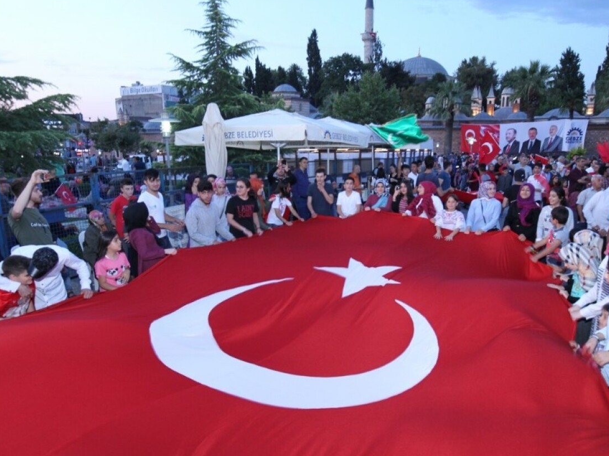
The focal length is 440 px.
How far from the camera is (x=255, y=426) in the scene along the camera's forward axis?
9.31ft

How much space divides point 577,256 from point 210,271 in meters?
4.05

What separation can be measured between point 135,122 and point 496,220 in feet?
206

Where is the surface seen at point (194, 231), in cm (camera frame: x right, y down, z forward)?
(-156, 5, 639)

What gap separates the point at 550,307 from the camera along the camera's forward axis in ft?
13.8

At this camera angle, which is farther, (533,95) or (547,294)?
(533,95)

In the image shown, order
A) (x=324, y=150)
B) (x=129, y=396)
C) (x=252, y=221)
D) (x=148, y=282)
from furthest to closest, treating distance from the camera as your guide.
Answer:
(x=324, y=150)
(x=252, y=221)
(x=148, y=282)
(x=129, y=396)

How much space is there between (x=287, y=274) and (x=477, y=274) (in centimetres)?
239

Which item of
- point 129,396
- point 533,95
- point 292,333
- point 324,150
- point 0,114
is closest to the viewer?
point 129,396

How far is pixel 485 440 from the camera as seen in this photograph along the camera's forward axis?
246cm

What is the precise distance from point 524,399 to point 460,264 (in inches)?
129

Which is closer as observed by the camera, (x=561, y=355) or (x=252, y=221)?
(x=561, y=355)

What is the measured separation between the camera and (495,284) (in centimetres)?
461

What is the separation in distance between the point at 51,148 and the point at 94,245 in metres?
8.91

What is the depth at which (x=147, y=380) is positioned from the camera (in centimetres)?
331

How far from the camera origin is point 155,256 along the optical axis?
5.70m

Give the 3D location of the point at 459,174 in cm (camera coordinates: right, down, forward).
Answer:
(739, -257, 2095)

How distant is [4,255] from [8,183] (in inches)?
57.0

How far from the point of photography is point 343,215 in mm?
8451

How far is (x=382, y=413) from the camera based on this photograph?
2925mm

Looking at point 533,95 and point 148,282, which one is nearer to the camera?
point 148,282

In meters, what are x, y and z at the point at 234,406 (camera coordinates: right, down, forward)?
(-0.47, 1.22, 3.04)

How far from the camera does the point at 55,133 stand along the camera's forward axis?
1279 cm
